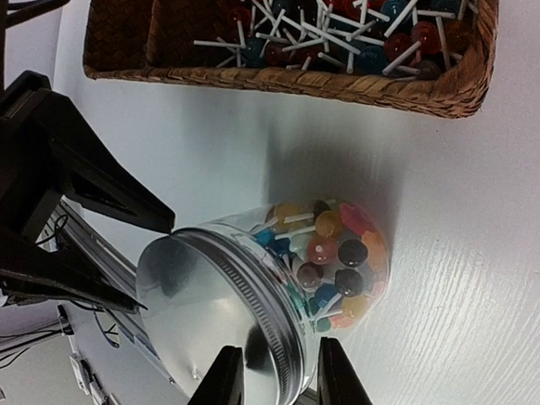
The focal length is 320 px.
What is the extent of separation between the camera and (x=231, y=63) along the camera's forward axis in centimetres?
18.2

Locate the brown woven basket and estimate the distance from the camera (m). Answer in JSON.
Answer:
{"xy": [289, 82], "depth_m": 0.101}

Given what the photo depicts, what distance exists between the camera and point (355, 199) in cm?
17.6

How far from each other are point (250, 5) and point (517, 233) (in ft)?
0.648

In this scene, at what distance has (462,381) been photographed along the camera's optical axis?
0.148 meters

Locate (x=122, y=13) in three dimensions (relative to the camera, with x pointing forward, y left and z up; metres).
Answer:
(0.214, 0.123, 0.156)

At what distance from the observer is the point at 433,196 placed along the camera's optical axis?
148 millimetres

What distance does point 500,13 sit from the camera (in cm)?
10.7

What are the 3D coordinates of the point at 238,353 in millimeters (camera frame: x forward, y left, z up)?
(88, 9, -45)

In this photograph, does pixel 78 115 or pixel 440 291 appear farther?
pixel 440 291

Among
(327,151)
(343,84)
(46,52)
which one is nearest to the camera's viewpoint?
(343,84)

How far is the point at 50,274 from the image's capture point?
95mm

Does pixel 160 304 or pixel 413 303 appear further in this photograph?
pixel 413 303

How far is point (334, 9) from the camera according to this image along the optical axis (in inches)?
5.83

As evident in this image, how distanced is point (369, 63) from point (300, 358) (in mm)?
125

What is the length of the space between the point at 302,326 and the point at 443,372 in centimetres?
12.2

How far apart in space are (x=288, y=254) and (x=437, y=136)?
9.5 cm

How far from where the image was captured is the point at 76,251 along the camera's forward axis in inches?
18.11
